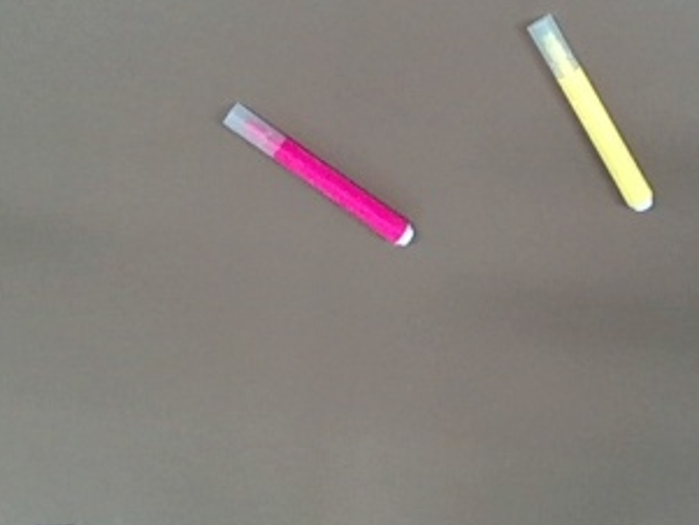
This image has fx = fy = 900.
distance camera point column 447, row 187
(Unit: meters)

0.547 meters

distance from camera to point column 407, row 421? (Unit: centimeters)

61.1 centimeters

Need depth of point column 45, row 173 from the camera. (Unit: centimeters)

56.3 centimeters

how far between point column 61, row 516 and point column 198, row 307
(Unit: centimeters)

19.9 centimeters

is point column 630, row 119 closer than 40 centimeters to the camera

no

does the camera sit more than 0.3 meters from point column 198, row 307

yes

